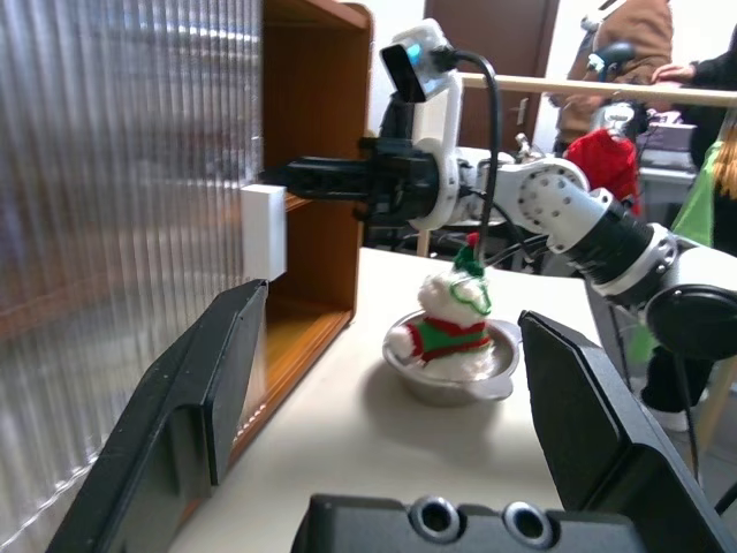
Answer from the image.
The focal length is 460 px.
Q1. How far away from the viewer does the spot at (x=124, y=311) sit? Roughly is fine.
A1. Approx. 20 cm.

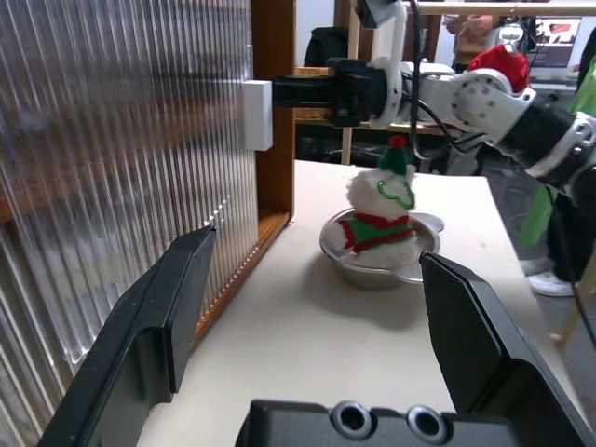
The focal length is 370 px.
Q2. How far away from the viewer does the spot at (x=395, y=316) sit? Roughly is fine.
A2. Approx. 33 cm.

